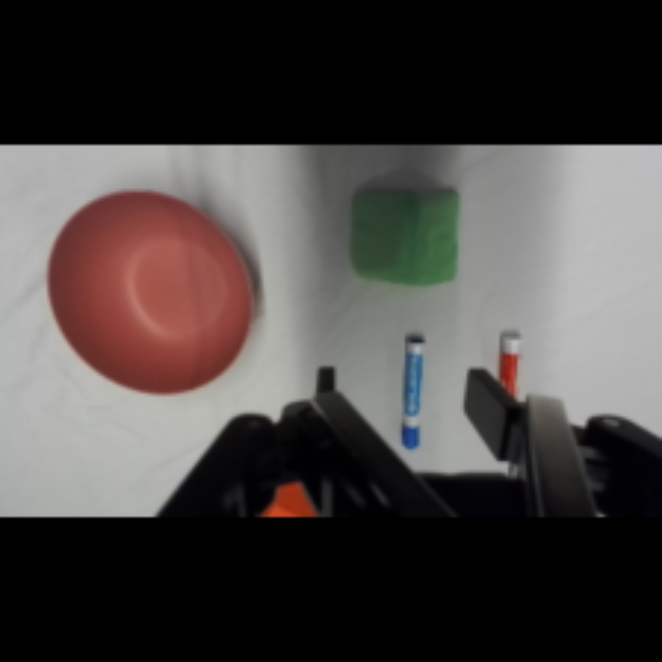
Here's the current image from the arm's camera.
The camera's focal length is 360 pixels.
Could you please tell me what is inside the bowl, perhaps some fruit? No fruit; the bowl is empty.
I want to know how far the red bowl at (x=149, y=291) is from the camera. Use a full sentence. The distance between the lens and the red bowl at (x=149, y=291) is 0.353m.
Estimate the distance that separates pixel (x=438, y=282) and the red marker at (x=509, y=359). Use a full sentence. Measured point to point, pixel (x=438, y=282) and the red marker at (x=509, y=359) are 0.109m apart.
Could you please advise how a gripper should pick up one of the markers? Close the jaws gently across the middle of its barrel, keeping them square to its length.
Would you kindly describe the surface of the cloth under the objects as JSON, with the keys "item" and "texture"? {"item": "cloth", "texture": "lightly wrinkled"}
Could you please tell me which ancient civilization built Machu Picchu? Machu Picchu was built by the Inca civilization in the 15th century.
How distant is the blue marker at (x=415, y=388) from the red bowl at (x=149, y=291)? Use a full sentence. A straight line from the red bowl at (x=149, y=291) to the blue marker at (x=415, y=388) would be 0.284m long.
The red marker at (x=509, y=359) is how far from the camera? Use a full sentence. Along the camera's viewing axis, the red marker at (x=509, y=359) is 0.359m out.
